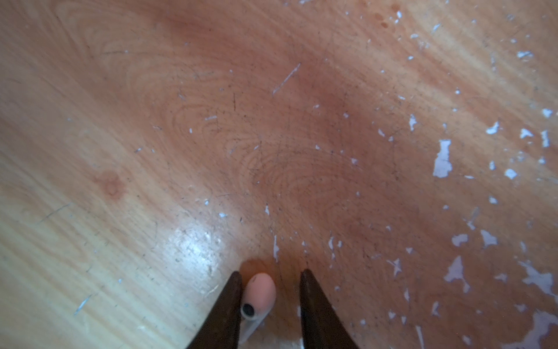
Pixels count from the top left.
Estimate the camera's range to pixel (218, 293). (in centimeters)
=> ~9.9 cm
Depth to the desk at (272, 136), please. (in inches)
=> ~4.1 in
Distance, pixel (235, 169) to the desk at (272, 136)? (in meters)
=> ~0.025 m
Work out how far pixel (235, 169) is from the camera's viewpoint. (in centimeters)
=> ~10.3 cm
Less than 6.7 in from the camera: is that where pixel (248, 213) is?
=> yep
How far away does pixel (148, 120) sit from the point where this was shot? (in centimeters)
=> ~10.4 cm
